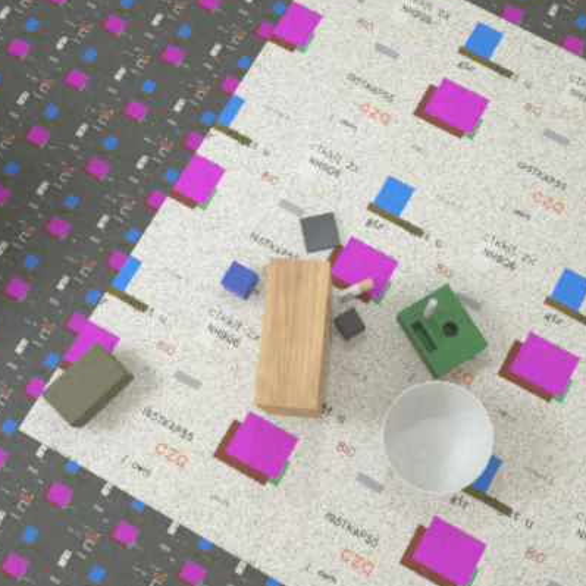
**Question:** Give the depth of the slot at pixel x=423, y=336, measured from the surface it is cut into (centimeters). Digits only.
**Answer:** 2

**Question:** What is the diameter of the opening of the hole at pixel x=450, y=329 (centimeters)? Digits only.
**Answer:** 2

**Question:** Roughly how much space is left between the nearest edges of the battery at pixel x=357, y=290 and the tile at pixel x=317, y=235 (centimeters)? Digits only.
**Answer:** 6

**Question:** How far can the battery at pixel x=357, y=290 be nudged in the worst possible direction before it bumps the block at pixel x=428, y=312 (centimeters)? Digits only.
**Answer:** 5

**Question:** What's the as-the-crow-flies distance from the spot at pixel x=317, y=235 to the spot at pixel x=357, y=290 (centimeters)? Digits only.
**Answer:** 10

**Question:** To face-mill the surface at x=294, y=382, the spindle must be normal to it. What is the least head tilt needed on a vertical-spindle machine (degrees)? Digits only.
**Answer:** 0

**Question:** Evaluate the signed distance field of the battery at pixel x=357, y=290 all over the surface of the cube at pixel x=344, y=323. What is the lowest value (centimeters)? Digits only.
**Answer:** 2

